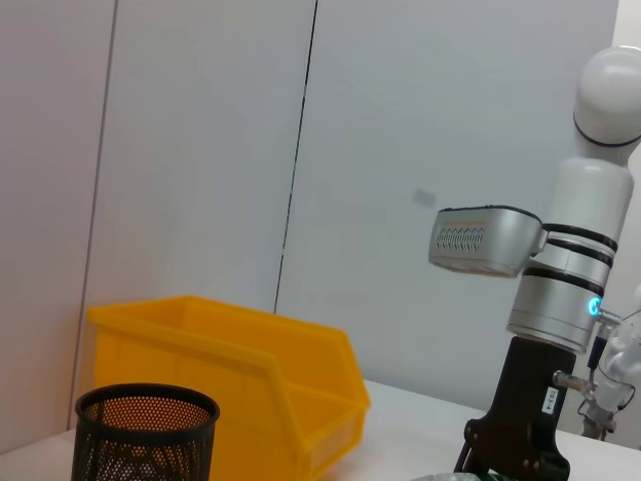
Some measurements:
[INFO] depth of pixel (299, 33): 87.4 centimeters
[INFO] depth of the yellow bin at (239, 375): 46.7 centimeters
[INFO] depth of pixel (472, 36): 84.5 centimeters
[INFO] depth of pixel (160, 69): 61.0 centimeters
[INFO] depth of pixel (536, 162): 82.4 centimeters
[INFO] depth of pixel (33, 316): 51.2 centimeters
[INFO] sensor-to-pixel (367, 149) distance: 89.2 centimeters
